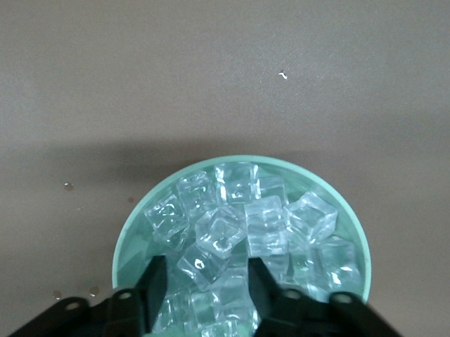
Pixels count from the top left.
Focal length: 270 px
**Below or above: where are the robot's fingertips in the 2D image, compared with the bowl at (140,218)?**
below

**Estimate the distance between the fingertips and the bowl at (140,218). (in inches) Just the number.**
2.0

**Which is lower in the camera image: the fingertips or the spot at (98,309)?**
the spot at (98,309)

